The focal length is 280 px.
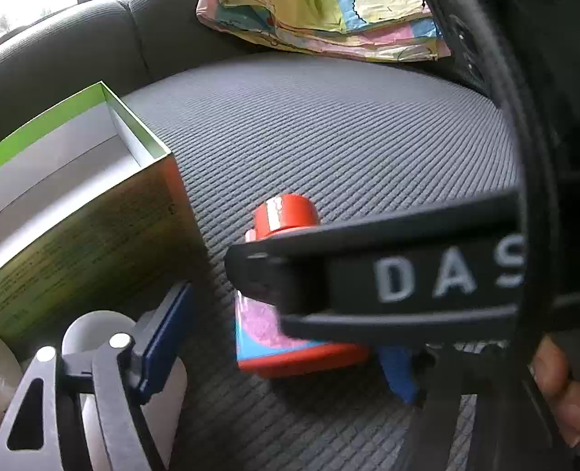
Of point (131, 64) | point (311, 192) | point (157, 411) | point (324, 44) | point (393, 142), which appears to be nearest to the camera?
point (157, 411)

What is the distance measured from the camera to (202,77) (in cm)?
35.6

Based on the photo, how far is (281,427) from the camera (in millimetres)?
98

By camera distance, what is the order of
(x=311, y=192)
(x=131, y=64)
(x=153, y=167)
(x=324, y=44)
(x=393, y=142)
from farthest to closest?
(x=324, y=44) > (x=131, y=64) > (x=393, y=142) > (x=311, y=192) > (x=153, y=167)

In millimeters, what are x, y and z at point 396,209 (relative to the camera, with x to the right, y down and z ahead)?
(72, -17, 179)

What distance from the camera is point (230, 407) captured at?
0.10 metres

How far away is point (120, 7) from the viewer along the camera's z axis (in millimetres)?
303

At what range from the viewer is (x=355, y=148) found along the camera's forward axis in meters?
0.23

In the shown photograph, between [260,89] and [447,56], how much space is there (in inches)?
16.55

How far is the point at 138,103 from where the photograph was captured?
1.000ft

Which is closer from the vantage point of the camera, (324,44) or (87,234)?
(87,234)

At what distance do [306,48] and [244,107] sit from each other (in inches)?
11.50

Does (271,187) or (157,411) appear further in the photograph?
(271,187)

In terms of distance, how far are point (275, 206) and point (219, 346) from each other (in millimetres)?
71

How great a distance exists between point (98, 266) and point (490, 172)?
314 mm

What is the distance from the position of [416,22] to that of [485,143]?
0.36 meters

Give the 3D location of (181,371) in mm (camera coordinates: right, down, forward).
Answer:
(-47, 61, 106)

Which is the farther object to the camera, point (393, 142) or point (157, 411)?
point (393, 142)

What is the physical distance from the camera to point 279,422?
0.10m

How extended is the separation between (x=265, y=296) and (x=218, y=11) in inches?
19.93

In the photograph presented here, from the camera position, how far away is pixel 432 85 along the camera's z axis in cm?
38.6

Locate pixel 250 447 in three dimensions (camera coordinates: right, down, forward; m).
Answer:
(-0.016, 0.089, 0.091)

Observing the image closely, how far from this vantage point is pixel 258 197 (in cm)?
18.4
